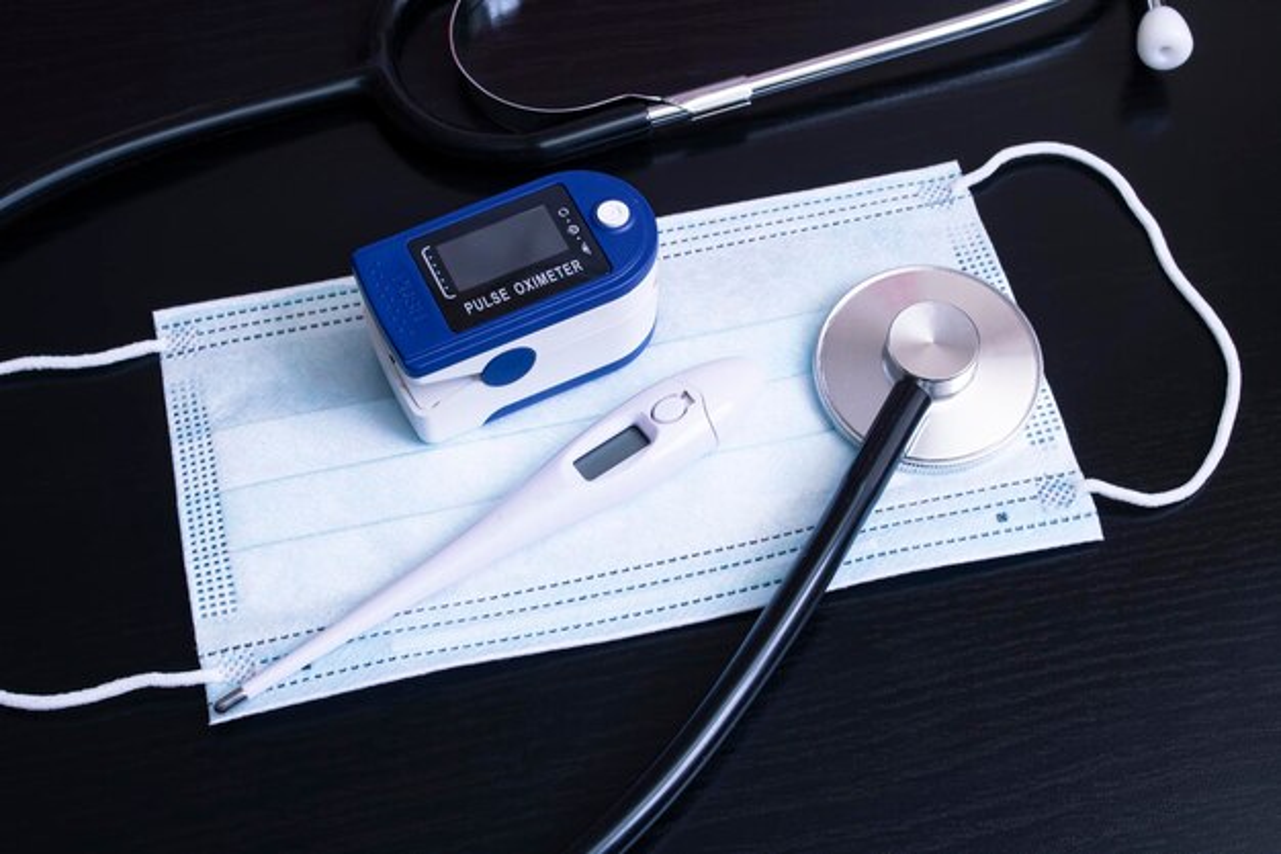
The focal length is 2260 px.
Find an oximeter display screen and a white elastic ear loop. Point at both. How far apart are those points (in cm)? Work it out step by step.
Oximeter display screen: pixel (508, 257), depth ~ 43.0 cm
White elastic ear loop: pixel (1185, 293), depth ~ 46.4 cm
Offset across the image ~ 13.7 cm
Depth offset = 46.4 - 43.0 = 3.4 cm
Distance = sqrt(offset across the image**2 + depth offset**2) = sqrt(13.7**2 + 3.4**2) = 14.1 cm
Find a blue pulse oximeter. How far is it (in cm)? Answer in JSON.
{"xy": [512, 300], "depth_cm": 42.5}
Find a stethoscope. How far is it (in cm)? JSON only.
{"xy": [897, 414], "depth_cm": 42.8}
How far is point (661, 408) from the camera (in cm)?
43.4
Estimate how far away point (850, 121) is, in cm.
48.7
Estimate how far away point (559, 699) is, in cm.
41.9
